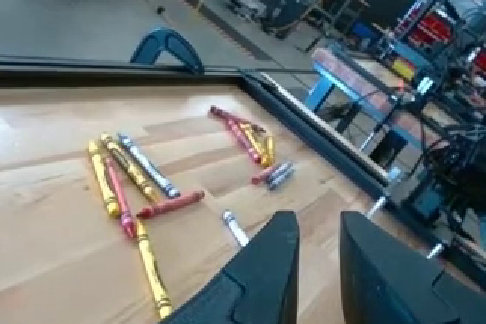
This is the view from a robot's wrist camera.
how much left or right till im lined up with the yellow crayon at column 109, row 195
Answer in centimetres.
Left by 14.5 cm.
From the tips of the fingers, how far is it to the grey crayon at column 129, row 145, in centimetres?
38.1 cm.
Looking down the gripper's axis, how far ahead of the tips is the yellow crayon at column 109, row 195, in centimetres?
25.5 cm.
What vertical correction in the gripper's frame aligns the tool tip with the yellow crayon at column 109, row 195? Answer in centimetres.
Down by 10.9 cm.
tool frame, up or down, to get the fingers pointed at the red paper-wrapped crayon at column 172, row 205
Down.
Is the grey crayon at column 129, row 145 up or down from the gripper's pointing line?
Down.
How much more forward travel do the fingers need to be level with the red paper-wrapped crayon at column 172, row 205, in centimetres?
28.7 cm.
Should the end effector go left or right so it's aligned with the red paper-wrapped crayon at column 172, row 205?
Left.
